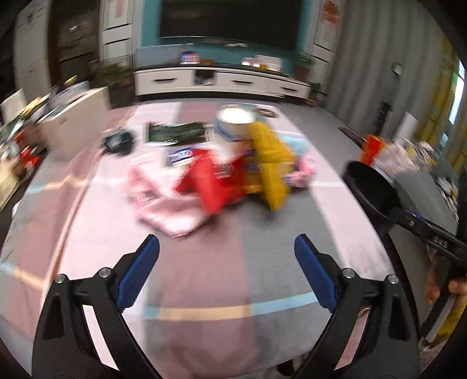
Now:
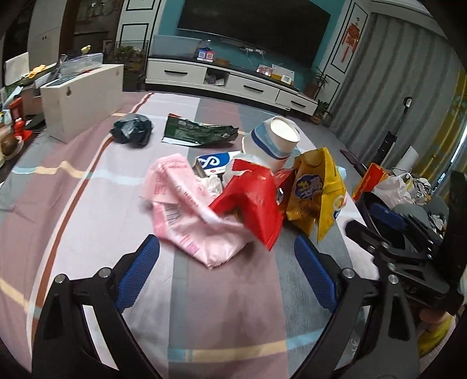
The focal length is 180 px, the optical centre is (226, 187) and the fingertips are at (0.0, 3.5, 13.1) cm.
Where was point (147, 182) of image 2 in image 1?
[126, 178]
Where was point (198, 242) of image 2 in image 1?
[168, 218]
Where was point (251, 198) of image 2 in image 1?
[201, 177]
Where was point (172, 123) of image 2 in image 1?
[150, 129]
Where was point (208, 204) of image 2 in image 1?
[170, 187]
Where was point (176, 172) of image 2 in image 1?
[145, 166]
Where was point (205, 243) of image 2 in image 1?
[174, 218]
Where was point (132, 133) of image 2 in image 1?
[116, 145]
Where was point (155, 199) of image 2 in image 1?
[133, 190]
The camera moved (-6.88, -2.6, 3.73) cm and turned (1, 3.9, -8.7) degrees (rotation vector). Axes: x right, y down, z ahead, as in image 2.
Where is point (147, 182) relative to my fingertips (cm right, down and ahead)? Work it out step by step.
Match in image 1: (126, 178)
Lens distortion: too large to triangulate
Estimated depth: about 18.4 cm
Right of the camera: about -8.7 cm
Down from the camera: about -0.5 cm
Offset = (right, down, depth) - fingertips = (-8.7, -0.5, 18.4) - (0.0, 3.5, 13.1) = (-8.7, -4.0, 5.3) cm
Is that point where the fingertips would close? no
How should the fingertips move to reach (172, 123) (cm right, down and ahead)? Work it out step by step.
Match in image 1: (150, 129)
Lens distortion: too large to triangulate
Estimated depth: about 30.4 cm
Right of the camera: about -9.7 cm
Down from the camera: about -11.7 cm
Offset = (right, down, depth) - fingertips = (-9.7, -11.7, 30.4) - (0.0, 3.5, 13.1) = (-9.7, -15.2, 17.3) cm
Is that point where the fingertips would close? no
